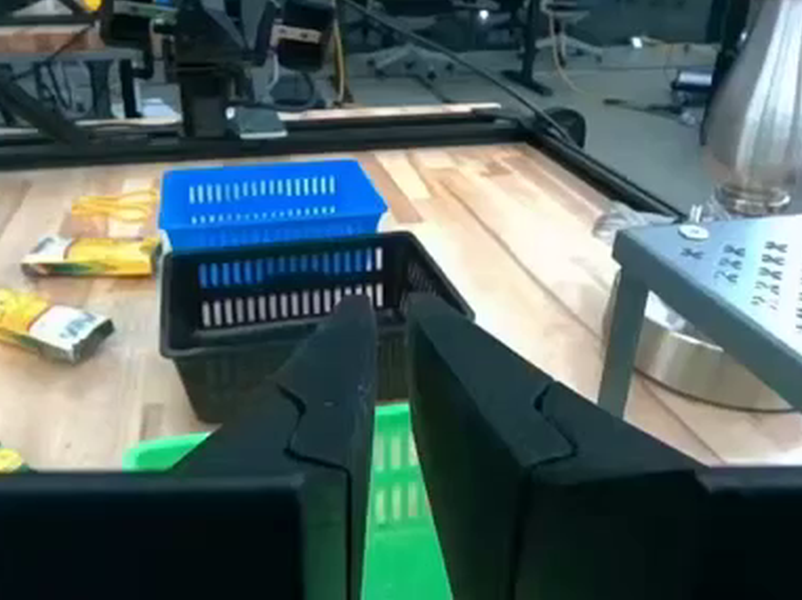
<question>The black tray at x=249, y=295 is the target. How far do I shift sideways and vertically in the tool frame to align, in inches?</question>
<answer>2.6 inches to the left; 5.5 inches down.</answer>
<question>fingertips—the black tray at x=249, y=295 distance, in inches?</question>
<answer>12.6 inches.</answer>
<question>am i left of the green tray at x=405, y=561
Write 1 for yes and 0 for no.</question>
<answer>1</answer>
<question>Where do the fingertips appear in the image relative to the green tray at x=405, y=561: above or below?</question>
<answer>Above.</answer>
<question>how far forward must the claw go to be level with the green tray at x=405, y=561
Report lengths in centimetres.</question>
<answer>10.5 centimetres.</answer>
